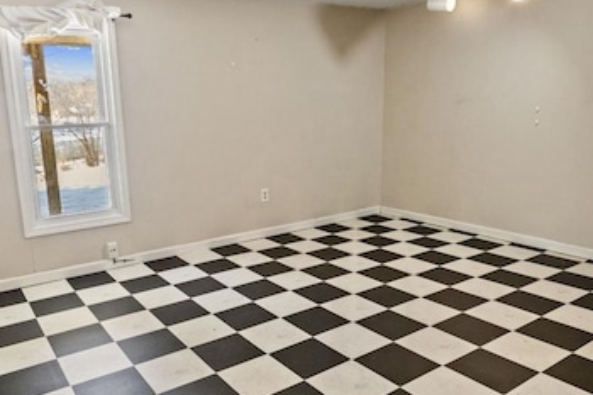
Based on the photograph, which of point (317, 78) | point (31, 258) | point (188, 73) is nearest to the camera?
point (31, 258)

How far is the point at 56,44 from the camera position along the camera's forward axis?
329cm

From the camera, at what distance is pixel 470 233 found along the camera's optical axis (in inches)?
181

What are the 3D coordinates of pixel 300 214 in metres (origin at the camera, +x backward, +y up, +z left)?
(-4.79, -0.17, -0.02)

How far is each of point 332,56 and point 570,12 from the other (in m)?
1.96

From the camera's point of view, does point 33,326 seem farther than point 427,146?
No

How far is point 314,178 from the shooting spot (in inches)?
190

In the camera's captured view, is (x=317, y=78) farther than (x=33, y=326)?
Yes

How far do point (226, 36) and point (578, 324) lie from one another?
10.6 ft

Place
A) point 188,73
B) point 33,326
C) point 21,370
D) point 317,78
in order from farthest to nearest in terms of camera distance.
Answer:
point 317,78, point 188,73, point 33,326, point 21,370

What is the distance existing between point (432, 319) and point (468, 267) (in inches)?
41.2

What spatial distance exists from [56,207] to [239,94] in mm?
1793

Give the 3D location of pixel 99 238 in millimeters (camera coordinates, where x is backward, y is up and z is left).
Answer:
(-3511, -314, 1521)

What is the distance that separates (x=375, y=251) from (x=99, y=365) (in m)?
2.47

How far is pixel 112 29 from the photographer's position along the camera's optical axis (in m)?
3.37

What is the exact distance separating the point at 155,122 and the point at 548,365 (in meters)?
3.00

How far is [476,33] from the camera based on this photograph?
4.32 metres

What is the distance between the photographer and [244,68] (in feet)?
13.6

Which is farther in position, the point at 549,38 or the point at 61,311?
the point at 549,38

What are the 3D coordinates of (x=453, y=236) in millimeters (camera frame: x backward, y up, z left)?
(-4525, -366, -1429)

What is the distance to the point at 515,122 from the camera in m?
4.16

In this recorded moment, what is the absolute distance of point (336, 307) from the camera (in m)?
2.94

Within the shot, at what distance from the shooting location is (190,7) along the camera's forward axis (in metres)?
3.77
